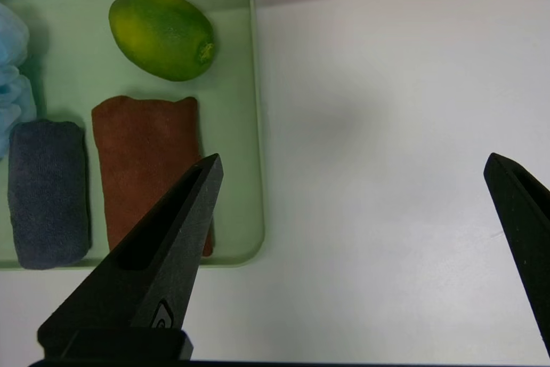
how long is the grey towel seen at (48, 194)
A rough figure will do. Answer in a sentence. I'd say 128 mm.
